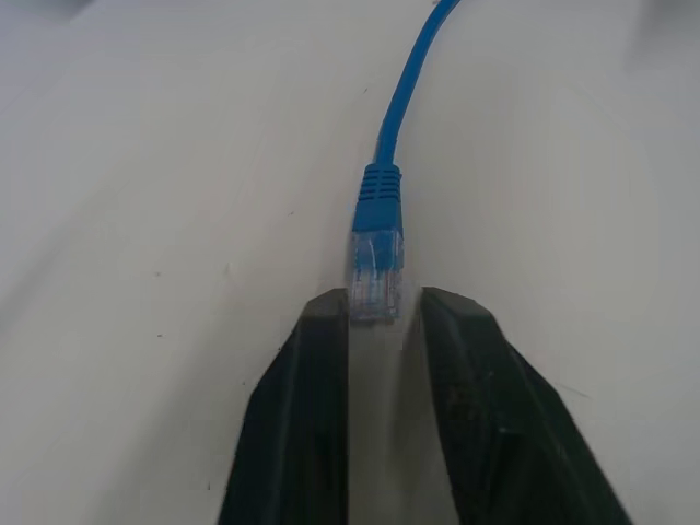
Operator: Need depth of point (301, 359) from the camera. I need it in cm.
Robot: 7.3 centimeters
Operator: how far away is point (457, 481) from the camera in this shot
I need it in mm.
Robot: 73 millimeters
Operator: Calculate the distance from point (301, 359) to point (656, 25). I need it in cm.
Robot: 16.4 centimeters
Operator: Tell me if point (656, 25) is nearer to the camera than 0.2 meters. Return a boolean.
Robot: True
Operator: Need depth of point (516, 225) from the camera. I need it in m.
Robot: 0.113 meters
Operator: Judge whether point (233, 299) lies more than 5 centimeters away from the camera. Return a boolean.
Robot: True
